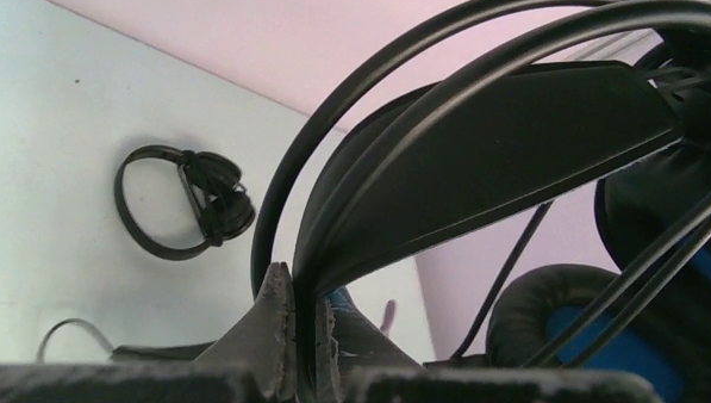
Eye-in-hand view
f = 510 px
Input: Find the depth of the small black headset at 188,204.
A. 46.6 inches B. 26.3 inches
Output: B. 26.3 inches
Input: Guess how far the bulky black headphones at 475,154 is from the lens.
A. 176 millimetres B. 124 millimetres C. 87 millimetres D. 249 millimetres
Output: B. 124 millimetres
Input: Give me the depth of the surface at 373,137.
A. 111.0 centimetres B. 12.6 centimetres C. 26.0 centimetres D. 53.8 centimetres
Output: B. 12.6 centimetres
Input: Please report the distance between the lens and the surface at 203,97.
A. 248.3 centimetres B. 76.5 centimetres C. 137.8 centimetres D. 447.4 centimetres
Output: B. 76.5 centimetres
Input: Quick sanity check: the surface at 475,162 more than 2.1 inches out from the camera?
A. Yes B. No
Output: A. Yes
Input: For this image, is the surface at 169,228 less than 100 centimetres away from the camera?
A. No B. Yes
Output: B. Yes
